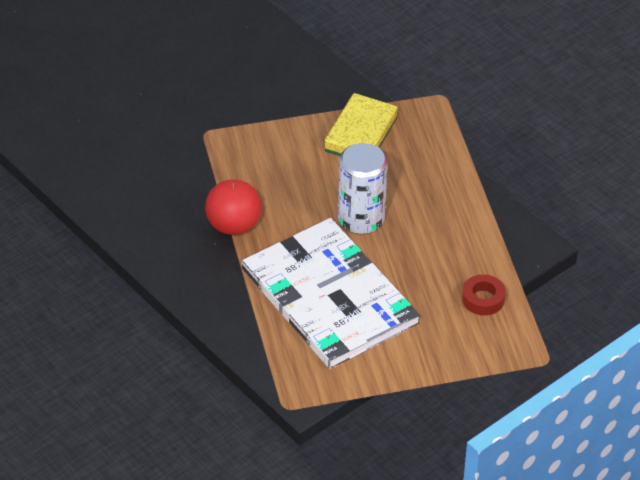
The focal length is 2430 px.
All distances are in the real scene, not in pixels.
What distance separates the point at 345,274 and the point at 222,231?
7.32 inches

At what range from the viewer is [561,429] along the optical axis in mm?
2902

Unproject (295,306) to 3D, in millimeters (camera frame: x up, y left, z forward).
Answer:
(-90, 33, 3295)

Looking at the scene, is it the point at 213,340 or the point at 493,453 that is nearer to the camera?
the point at 493,453

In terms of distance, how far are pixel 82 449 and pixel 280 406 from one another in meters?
1.115

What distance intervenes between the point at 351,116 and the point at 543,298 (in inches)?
42.20

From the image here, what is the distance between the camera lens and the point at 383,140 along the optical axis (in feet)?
11.597

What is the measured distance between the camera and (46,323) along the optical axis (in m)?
4.439

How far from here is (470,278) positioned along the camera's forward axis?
3.333 meters

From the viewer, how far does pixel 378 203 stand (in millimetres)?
3373

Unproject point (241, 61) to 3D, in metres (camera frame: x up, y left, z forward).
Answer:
(0.268, 0.118, 3.649)

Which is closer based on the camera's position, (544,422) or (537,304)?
(544,422)

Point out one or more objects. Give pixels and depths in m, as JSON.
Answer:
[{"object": "sponge", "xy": [361, 124], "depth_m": 3.525}, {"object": "book", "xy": [330, 293], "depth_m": 3.312}]

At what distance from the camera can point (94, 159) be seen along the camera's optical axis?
3.503 metres

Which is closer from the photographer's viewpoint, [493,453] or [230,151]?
[493,453]

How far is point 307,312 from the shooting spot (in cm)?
328.8

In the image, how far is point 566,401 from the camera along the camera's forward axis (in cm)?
286.5

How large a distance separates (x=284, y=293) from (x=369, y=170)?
0.671 feet
